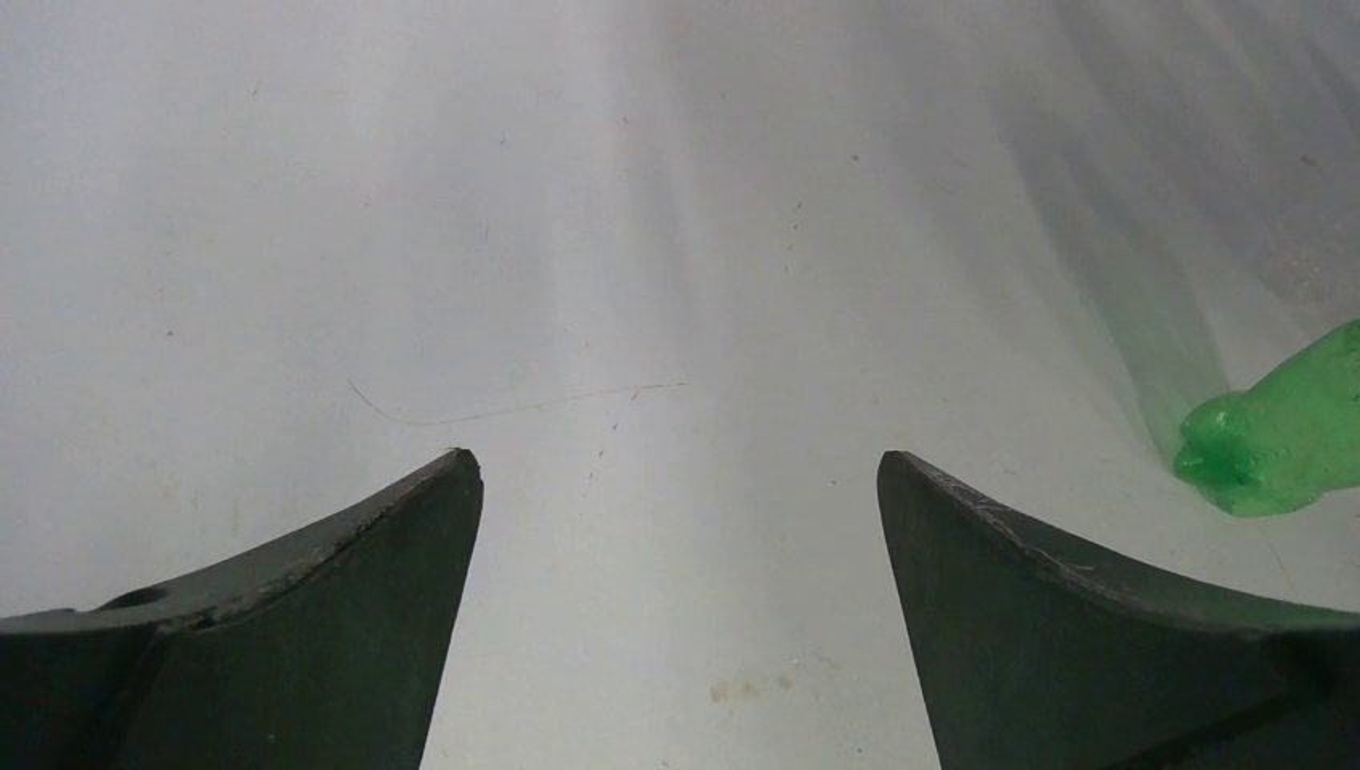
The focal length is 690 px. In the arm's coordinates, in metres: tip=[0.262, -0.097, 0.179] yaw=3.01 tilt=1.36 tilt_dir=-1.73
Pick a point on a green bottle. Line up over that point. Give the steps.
Green bottle: pixel (1267, 456)
Spot straight below the gripper: (643, 605)
Offset right in the image: about 0.281 m
Offset up in the image: about 0.058 m
Image right, in the arm's axes = (cos(yaw), sin(yaw)) = (cos(3.01), sin(3.01)) = (-0.991, 0.131)
Image up, in the arm's axes = (-sin(yaw), cos(yaw)) = (-0.131, -0.991)
Move = offset right * image right + offset up * image up = 0.281 * (-0.991, 0.131) + 0.058 * (-0.131, -0.991) = (-0.286, -0.021) m
Goal = tip + move = (0.262, -0.097) + (-0.286, -0.021) = (-0.024, -0.118) m
Length of the move = sqrt((-0.286)^2 + (-0.021)^2) = 0.287 m
Already lined up (within 0.02 m)? 0.287 >= 0.02, so no
